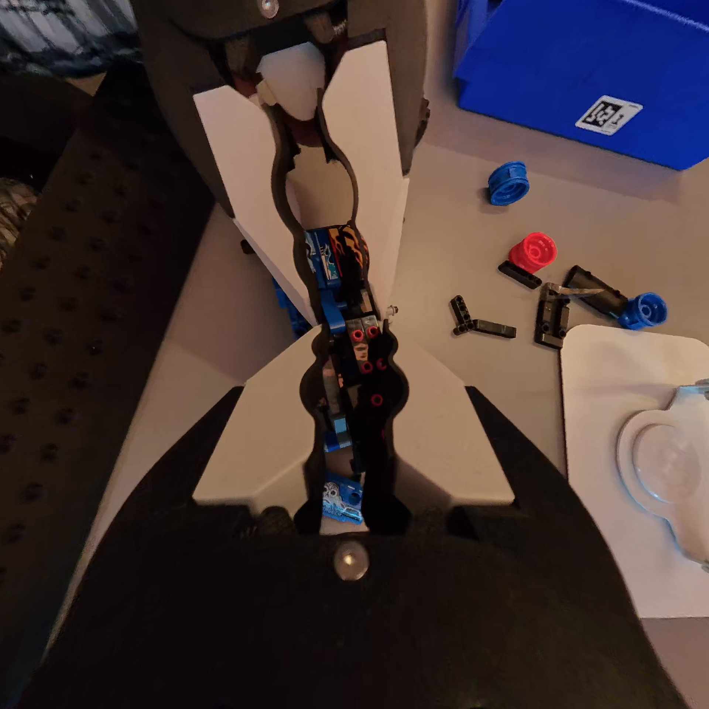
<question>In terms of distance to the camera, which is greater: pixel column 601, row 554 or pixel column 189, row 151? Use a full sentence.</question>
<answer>Between pixel column 601, row 554 and pixel column 189, row 151, the one lying at greater depth is pixel column 189, row 151.</answer>
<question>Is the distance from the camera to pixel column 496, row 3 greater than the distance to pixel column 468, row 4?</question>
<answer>yes</answer>
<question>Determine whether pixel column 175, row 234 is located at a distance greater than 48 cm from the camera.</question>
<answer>no</answer>
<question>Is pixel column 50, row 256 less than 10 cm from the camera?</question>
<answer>no</answer>
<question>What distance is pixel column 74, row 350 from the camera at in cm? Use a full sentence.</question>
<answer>Seen from the camera, pixel column 74, row 350 lies at a depth of 18.3 cm.</answer>
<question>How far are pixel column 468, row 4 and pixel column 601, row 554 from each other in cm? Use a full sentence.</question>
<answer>The segment joining pixel column 468, row 4 and pixel column 601, row 554 has a length of 39.4 cm.</answer>
